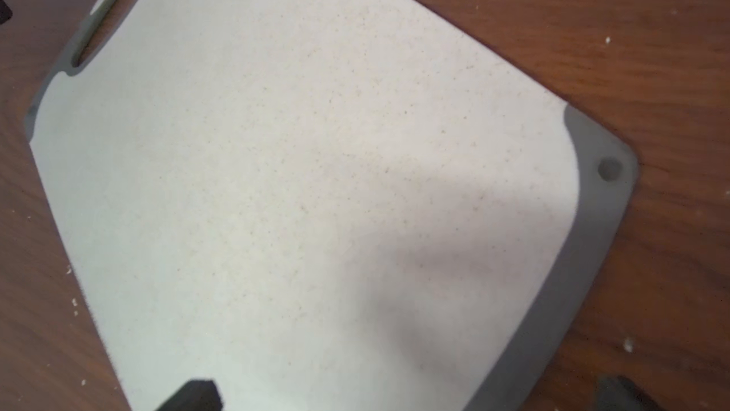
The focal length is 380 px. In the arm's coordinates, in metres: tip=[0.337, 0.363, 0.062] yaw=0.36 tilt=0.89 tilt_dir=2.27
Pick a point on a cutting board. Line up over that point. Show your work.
Cutting board: at (338, 206)
Spot straight below the gripper: (441, 371)
Gap right in the image ≈ -0.041 m
Gap up in the image ≈ 0.057 m
Image right, in the arm's axes = (cos(yaw), sin(yaw)) = (cos(0.36), sin(0.36)) = (0.936, 0.352)
Image up, in the arm's axes = (-sin(yaw), cos(yaw)) = (-0.352, 0.936)
Move = gap right * image right + gap up * image up = -0.041 * (0.936, 0.352) + 0.057 * (-0.352, 0.936) = (-0.058, 0.039) m
New position = tip + move = (0.337, 0.363) + (-0.058, 0.039) = (0.279, 0.402) m
Distance to move = sqrt((-0.058)^2 + 0.039^2) = 0.070 m
Already lined up (within 0.02 m)? 0.070 >= 0.02, so no
